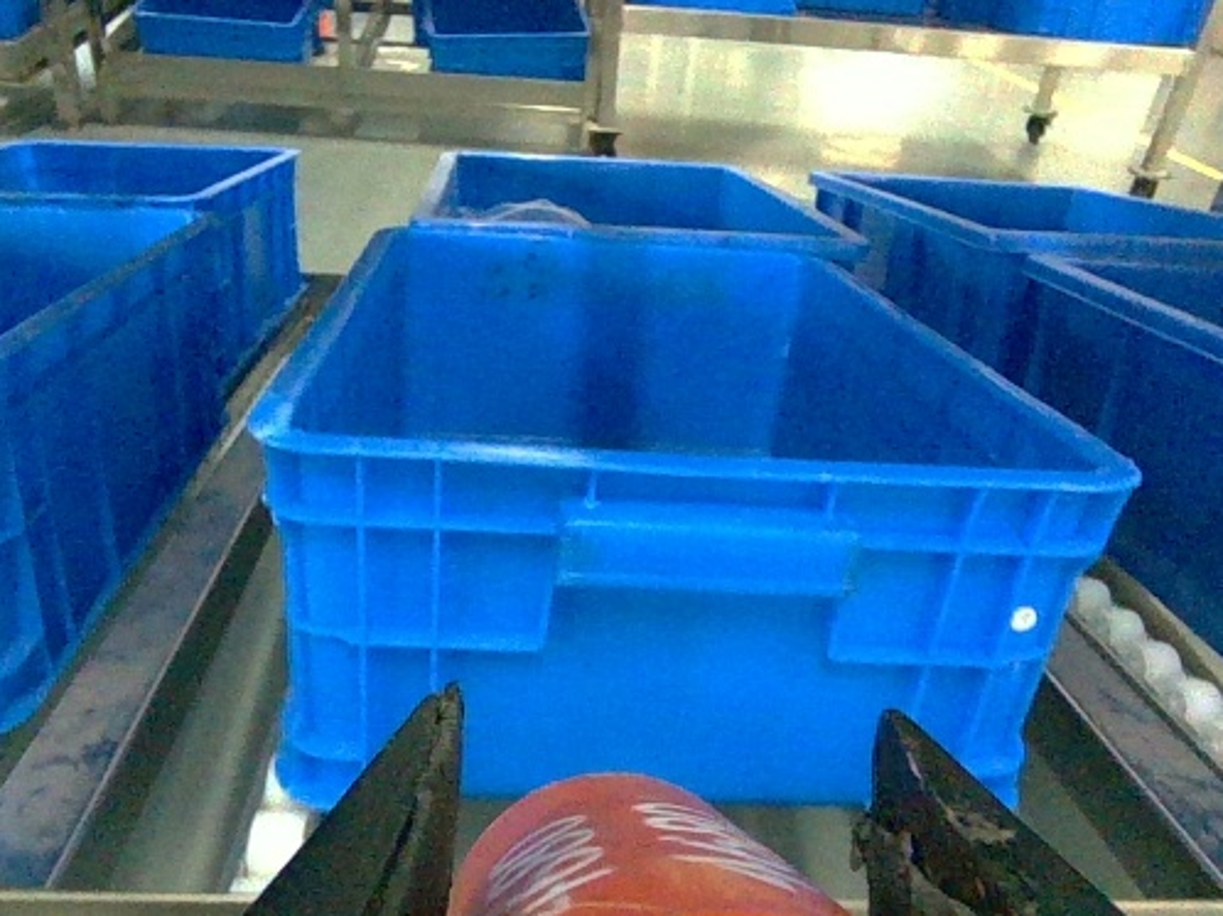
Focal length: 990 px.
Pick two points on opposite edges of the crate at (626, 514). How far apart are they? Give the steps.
Physical size ≈ 30.3 cm
Edge pixels: (274, 517), (1119, 510)
Size in pixels = √((1119 - 274)² + (517 - 510)²) = 845 px
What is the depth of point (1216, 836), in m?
0.399
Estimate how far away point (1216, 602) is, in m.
0.570
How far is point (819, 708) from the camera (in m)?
0.400
